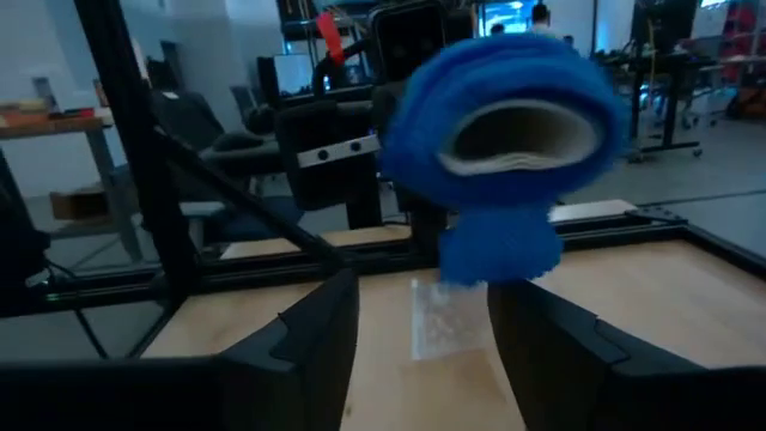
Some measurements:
Give me the side offset to the blue fabric at (500, 247), measured from the fingertips. Right by 1.5 centimetres.
Could you estimate how far the blue fabric at (500, 247) is from the camera? Roughly 8.8 centimetres.
